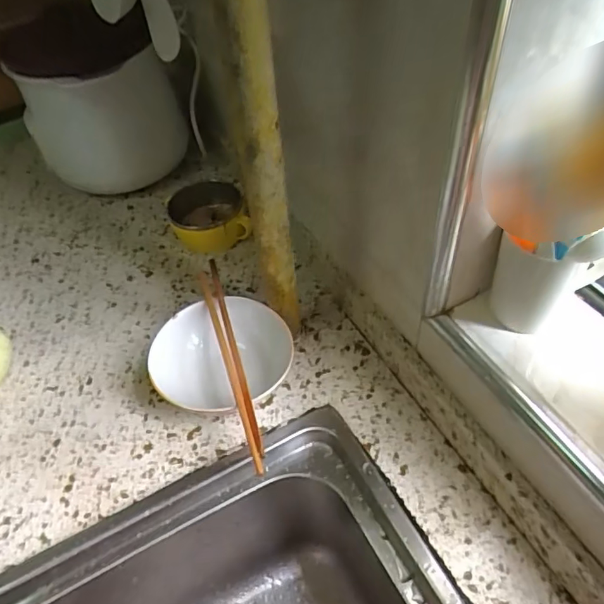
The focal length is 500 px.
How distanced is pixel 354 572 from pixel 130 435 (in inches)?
11.39

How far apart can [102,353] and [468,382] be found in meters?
0.389

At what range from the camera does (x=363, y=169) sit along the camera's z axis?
0.722 m

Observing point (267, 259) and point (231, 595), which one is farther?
point (231, 595)

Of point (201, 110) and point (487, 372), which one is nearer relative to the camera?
point (487, 372)

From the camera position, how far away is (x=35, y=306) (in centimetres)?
61.4

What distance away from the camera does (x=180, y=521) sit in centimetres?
44.2

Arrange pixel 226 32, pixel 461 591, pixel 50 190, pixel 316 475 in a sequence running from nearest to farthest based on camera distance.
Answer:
pixel 226 32 < pixel 461 591 < pixel 316 475 < pixel 50 190

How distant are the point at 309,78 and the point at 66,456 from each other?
47.1 centimetres

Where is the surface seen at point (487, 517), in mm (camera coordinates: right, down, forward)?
(154, 179, 416)

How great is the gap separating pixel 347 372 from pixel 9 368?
0.370 metres

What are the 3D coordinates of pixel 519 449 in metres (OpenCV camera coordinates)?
(0.170, 0.115, 0.390)

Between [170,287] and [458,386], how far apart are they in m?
0.362

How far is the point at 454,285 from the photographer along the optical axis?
40.7 centimetres

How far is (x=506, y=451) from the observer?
0.403 meters

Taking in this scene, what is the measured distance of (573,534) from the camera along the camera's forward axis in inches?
14.34

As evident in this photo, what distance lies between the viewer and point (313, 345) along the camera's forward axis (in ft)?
1.783

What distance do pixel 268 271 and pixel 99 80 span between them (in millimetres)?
340

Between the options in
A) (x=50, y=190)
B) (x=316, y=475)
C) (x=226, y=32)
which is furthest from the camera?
(x=50, y=190)

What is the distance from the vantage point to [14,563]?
0.421 metres

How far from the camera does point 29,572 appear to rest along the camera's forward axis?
413 mm

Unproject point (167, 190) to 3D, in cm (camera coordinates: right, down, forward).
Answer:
(-19.7, -16.3, 73.2)

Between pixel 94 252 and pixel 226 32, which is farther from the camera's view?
pixel 94 252
